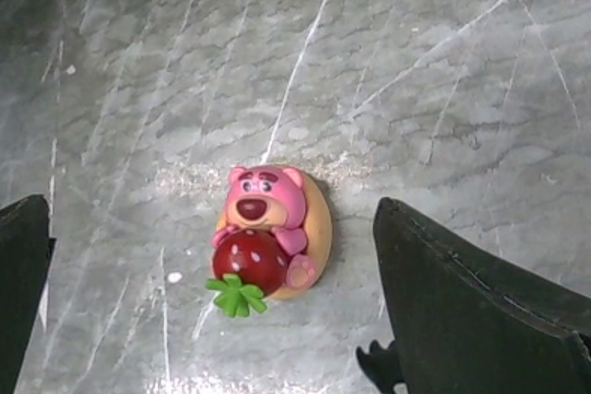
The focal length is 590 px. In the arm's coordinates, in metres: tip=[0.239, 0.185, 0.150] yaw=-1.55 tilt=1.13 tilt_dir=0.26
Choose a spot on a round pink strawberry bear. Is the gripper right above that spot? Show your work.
Round pink strawberry bear: at (266, 241)
Spot straight below the gripper: (356, 233)
Gap right in the picture ≈ -0.026 m
Gap up in the picture ≈ -0.004 m
Picture right, in the arm's axes = (cos(yaw), sin(yaw)) = (cos(-1.55), sin(-1.55)) = (0.021, -1.000)
Picture up, in the arm's axes = (-sin(yaw), cos(yaw)) = (1.000, 0.021)
Move = gap right · picture right + gap up · picture up = -0.026 · (0.021, -1.000) + (-0.004) · (1.000, 0.021) = (-0.005, 0.026) m
New position = tip + move = (0.239, 0.185) + (-0.005, 0.026) = (0.234, 0.211) m
Length of the move = √((-0.005)² + 0.026²) = 0.026 m
Lined up (within 0.02 m)? 0.026 ≥ 0.02, so no
